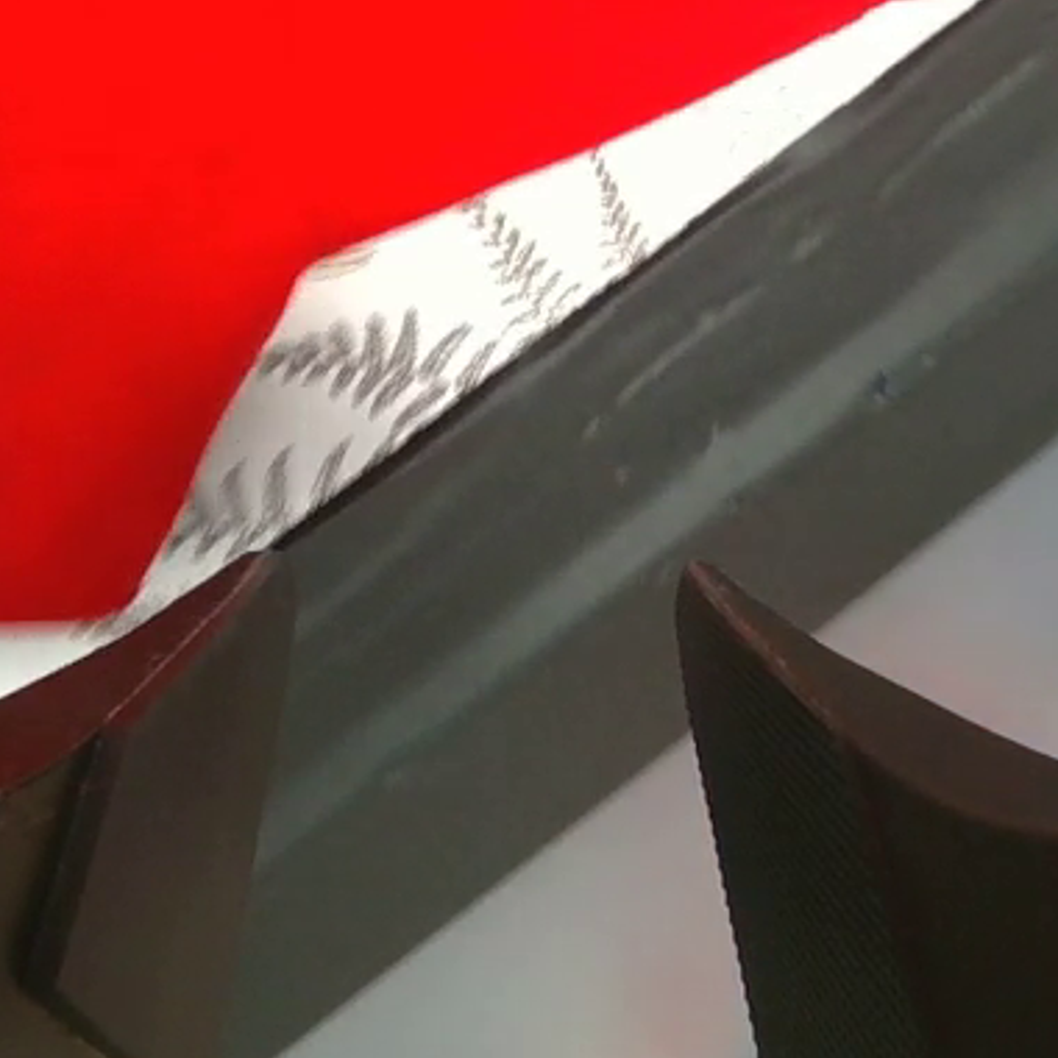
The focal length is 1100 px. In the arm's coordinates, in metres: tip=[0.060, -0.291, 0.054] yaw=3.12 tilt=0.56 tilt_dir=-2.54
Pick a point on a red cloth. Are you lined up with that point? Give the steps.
Red cloth: pixel (15, 73)
Going straight down, the gripper lands at: (369, 449)
Error right in the image ≈ -0.042 m
Error up in the image ≈ 0.066 m
Image right, in the arm's axes = (cos(yaw), sin(yaw)) = (cos(3.12), sin(3.12)) = (-1.000, 0.022)
Image up, in the arm's axes = (-sin(yaw), cos(yaw)) = (-0.022, -1.000)
Move = error right * image right + error up * image up = -0.042 * (-1.000, 0.022) + 0.066 * (-0.022, -1.000) = (0.041, -0.067) m
Target = tip + move = (0.060, -0.291) + (0.041, -0.067) = (0.101, -0.358) m
Distance to move = sqrt(0.041^2 + (-0.067)^2) = 0.079 m
Lined up (within 0.02 m)? 0.079 >= 0.02, so no
